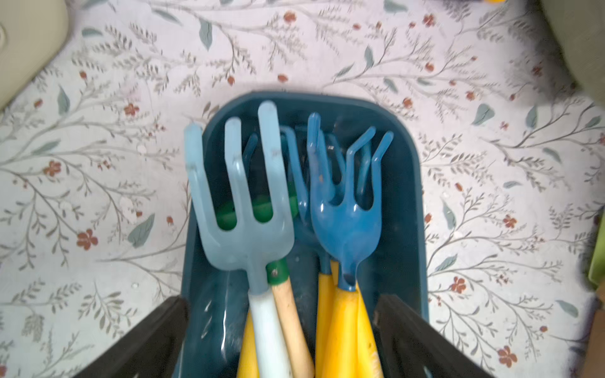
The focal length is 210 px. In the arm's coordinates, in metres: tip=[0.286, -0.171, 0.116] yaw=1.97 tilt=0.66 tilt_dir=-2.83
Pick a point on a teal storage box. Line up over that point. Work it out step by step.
Teal storage box: at (406, 196)
Spot straight below the gripper: (283, 277)
Gap right in the image ~ 0.095 m
Gap up in the image ~ 0.055 m
Image right, in the arm's axes = (cos(yaw), sin(yaw)) = (cos(1.97), sin(1.97)) = (-0.389, 0.921)
Image up, in the arm's axes = (-sin(yaw), cos(yaw)) = (-0.921, -0.389)
Move = gap right * image right + gap up * image up = 0.095 * (-0.389, 0.921) + 0.055 * (-0.921, -0.389) = (-0.088, 0.066) m
New position = tip + move = (0.286, -0.171) + (-0.088, 0.066) = (0.198, -0.105) m
Length of the move = sqrt((-0.088)**2 + 0.066**2) = 0.110 m
Lined up already (within 0.02 m)? 0.110 >= 0.02, so no
